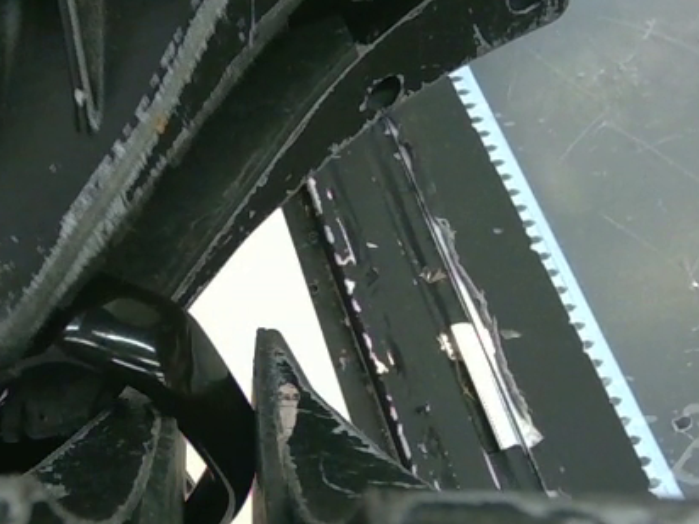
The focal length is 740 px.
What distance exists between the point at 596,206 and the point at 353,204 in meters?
0.144

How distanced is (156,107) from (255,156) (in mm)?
22

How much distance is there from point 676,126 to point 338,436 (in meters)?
0.464

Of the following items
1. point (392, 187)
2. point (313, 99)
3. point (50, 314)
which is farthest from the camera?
point (392, 187)

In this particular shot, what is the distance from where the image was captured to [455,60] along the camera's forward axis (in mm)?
141

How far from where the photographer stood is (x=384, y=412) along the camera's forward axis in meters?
0.390

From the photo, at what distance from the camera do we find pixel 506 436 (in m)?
0.393

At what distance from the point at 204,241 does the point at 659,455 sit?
0.357 meters

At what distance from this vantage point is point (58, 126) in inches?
3.85

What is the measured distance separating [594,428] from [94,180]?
14.20 inches

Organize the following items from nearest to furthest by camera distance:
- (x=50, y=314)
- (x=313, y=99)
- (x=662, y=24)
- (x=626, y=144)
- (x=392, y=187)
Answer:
(x=50, y=314) → (x=313, y=99) → (x=392, y=187) → (x=626, y=144) → (x=662, y=24)

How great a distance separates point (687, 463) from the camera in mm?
403

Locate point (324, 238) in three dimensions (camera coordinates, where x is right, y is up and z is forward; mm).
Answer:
(-16, 14, 428)

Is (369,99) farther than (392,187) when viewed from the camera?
No

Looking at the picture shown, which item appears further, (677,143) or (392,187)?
(677,143)

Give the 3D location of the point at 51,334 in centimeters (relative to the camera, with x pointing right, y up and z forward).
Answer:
(-4.0, -1.0, 9.5)

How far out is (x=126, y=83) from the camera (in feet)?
0.321

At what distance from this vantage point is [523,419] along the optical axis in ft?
1.306

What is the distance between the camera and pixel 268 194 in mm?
119

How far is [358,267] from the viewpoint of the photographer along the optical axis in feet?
1.387

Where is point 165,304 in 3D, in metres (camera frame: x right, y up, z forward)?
(-0.027, -0.006, 0.106)

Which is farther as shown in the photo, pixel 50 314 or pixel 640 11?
pixel 640 11

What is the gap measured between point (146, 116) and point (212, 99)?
0.039 ft
